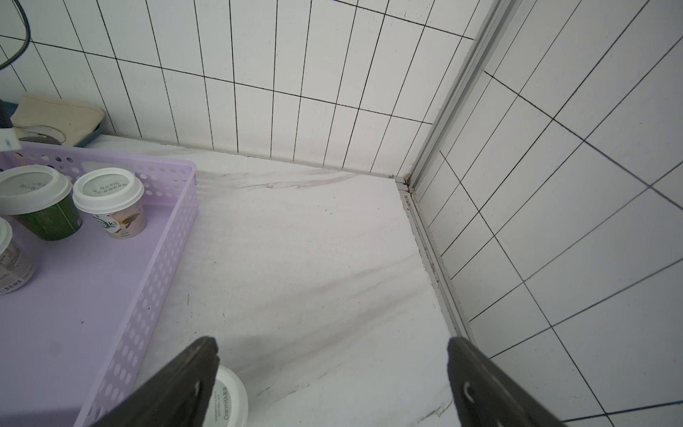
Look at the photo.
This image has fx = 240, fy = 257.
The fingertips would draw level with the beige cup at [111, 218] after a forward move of 216mm.
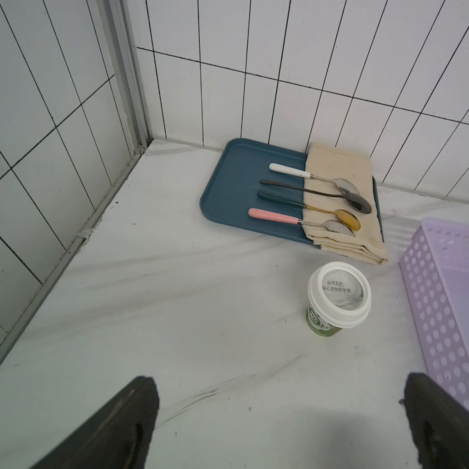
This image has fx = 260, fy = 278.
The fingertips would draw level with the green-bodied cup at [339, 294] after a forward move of 179mm.
